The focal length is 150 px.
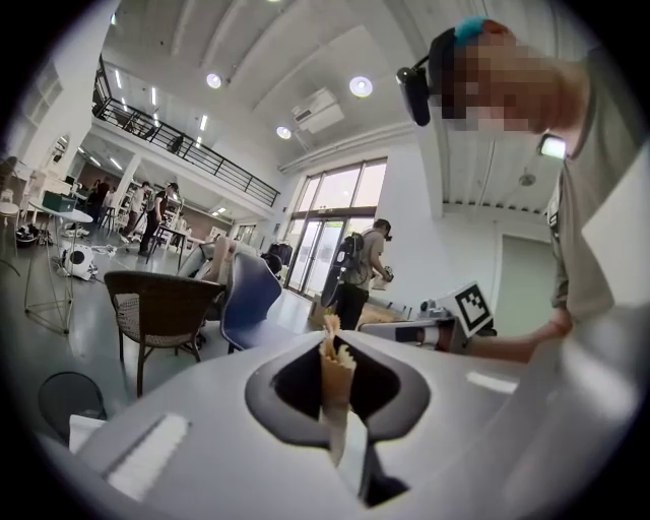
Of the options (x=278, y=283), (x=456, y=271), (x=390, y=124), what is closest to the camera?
(x=278, y=283)

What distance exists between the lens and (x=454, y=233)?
2.178m

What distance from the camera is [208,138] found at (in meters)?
3.421

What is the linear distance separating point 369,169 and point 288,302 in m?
4.141

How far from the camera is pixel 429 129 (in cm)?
101.0

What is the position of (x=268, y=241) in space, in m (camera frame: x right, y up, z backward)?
(-2.110, 0.620, -5.136)

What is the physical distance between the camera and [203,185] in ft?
12.215

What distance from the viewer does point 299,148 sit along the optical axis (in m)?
5.048

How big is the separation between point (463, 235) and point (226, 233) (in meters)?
8.395

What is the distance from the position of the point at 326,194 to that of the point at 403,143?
104.16 inches

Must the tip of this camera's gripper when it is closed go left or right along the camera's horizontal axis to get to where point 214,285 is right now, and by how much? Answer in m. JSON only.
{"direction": "left", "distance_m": 0.457}

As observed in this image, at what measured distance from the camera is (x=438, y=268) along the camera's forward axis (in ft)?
7.326

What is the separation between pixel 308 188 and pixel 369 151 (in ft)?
8.005

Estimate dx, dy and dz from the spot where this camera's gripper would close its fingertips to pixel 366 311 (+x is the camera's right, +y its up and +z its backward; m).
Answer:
(0.048, -0.026, -0.111)

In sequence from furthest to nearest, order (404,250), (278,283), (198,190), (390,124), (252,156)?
(252,156)
(198,190)
(390,124)
(404,250)
(278,283)

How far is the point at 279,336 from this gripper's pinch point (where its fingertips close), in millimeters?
813

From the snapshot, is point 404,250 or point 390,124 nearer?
point 404,250

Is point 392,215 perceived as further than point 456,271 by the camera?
Yes

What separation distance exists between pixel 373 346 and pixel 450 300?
165 millimetres

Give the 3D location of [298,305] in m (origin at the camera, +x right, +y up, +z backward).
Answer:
(-0.677, -1.017, -3.244)

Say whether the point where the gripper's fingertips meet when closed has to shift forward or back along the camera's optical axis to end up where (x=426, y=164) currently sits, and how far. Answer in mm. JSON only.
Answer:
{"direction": "forward", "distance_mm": 1324}

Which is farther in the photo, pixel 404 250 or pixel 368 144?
pixel 368 144

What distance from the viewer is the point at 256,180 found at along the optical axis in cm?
501.3

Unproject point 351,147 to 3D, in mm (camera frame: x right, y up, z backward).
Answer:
(687, 3351, -4004)

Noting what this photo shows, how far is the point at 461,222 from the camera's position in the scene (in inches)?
83.82

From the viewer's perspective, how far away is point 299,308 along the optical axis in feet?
10.020

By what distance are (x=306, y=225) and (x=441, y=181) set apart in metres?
3.779
